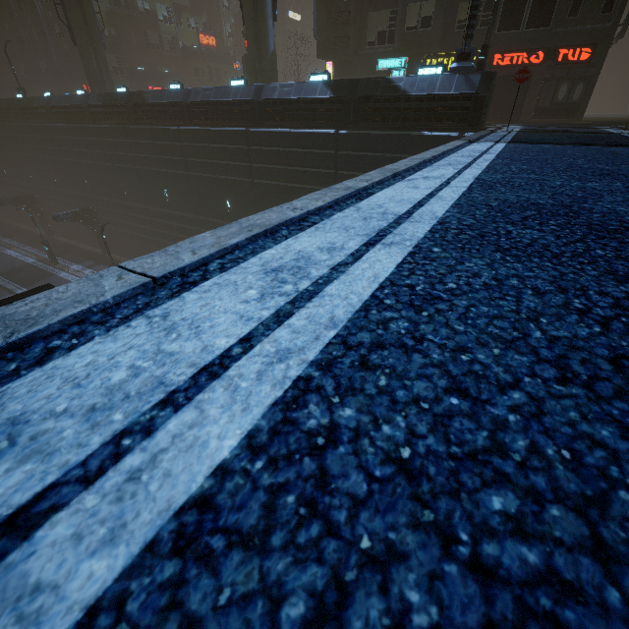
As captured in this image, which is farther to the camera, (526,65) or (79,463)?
(526,65)

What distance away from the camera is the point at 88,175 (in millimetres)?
29594

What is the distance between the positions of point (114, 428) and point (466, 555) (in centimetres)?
75

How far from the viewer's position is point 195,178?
74.0ft

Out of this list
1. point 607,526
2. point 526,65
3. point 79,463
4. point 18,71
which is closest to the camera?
point 607,526

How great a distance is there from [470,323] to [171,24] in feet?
198

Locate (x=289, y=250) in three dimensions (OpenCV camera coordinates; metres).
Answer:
(-0.14, -0.35, 1.70)

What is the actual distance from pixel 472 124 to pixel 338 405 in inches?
653

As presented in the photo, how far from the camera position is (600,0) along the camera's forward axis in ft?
55.4

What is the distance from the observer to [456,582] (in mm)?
484

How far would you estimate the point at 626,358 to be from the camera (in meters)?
0.92

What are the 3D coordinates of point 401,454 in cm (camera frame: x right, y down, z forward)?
(18, 30, 66)

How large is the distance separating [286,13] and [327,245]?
80.8 metres

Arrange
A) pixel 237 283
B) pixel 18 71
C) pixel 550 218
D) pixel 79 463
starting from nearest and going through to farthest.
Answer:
pixel 79 463 → pixel 237 283 → pixel 550 218 → pixel 18 71

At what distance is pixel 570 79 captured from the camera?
19.0 meters

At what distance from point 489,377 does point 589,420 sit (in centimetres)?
22

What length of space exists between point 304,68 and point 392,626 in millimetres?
86313

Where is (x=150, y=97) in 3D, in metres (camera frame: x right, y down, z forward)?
(-11.49, -15.21, 22.08)

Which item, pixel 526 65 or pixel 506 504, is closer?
pixel 506 504

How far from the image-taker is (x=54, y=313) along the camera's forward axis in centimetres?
110

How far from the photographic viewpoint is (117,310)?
120 centimetres

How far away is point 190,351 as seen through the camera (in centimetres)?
96

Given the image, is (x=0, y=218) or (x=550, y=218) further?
(x=0, y=218)
